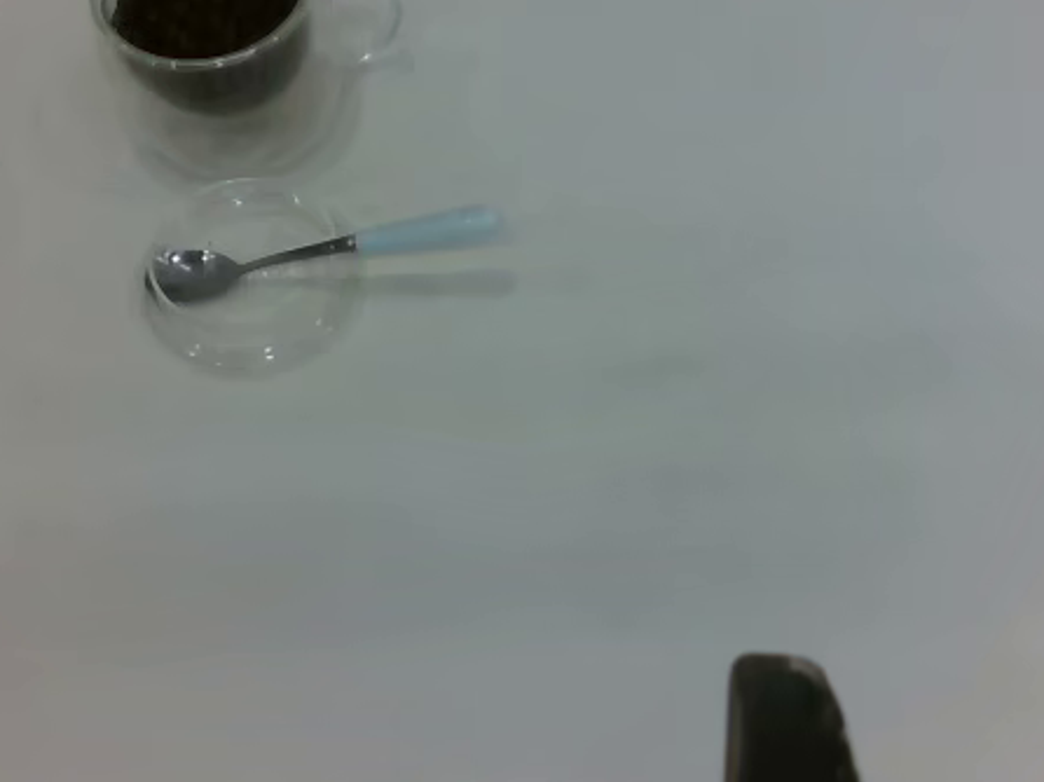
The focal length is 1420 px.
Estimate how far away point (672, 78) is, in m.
0.624
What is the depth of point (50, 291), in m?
0.574
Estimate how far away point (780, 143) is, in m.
0.602
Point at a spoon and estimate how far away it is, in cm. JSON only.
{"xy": [190, 272], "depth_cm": 57.0}
